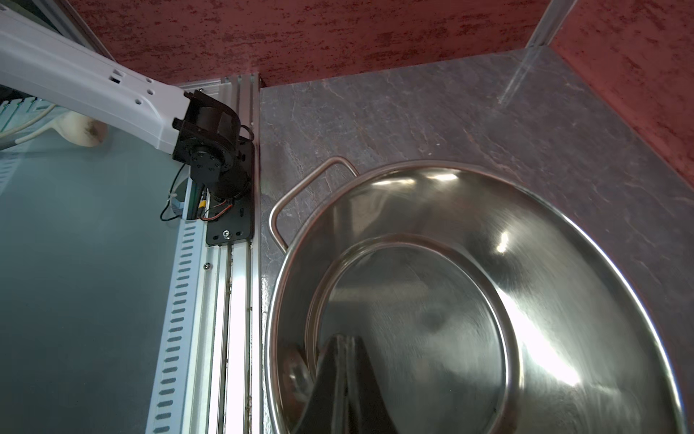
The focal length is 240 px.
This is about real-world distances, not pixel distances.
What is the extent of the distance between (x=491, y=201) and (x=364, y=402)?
0.231 metres

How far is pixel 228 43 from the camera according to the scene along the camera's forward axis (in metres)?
0.523

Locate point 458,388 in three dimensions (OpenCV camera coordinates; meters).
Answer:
(0.134, 0.191, 0.283)

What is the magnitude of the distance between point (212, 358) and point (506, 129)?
60.3 centimetres

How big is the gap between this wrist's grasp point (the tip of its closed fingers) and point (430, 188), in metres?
0.197

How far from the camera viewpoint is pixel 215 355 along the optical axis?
12.15 inches

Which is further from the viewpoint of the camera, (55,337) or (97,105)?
(55,337)

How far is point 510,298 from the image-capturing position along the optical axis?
11.64 inches

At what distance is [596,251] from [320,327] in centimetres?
28.1

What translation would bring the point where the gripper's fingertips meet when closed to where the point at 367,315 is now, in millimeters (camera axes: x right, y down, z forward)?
(33, 77, 228)

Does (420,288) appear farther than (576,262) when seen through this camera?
Yes

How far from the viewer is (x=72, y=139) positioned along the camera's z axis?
17.83 inches

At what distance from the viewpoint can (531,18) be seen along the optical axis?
1.951 feet

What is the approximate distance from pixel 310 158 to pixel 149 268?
300 millimetres

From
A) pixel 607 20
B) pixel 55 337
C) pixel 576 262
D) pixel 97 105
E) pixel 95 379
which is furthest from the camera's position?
pixel 607 20

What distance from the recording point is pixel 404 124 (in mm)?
486

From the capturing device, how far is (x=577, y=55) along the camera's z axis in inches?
22.20

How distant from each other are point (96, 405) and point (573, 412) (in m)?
0.499

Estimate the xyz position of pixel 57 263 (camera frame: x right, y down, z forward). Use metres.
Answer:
(-0.436, 0.073, 0.371)

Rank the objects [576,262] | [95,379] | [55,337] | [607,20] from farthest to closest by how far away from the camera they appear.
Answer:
[607,20] > [55,337] > [95,379] > [576,262]

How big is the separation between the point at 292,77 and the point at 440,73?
1.160ft

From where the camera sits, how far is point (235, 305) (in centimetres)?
33.7

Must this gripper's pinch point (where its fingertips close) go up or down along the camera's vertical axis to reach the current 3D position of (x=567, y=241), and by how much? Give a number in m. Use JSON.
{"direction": "up", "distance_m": 0.028}

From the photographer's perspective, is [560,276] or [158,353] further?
[158,353]

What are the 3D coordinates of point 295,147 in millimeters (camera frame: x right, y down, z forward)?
(-90, -116, 468)

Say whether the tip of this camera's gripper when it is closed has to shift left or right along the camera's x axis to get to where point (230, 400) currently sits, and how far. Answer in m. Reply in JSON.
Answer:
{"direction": "left", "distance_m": 0.134}

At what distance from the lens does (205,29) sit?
49.6 cm
